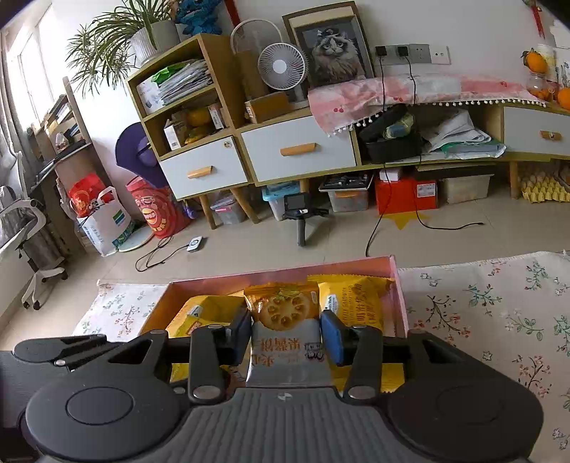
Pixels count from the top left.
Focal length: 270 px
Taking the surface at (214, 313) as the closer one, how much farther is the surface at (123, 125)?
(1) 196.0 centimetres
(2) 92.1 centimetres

2

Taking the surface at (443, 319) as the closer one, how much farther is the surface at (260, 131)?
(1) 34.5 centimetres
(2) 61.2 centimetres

2

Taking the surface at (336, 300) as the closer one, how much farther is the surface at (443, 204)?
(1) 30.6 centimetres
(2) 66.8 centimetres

2

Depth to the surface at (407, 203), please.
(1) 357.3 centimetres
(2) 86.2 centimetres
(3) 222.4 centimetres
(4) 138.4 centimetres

2

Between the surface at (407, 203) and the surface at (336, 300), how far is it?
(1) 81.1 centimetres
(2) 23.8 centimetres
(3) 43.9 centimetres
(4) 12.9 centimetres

1

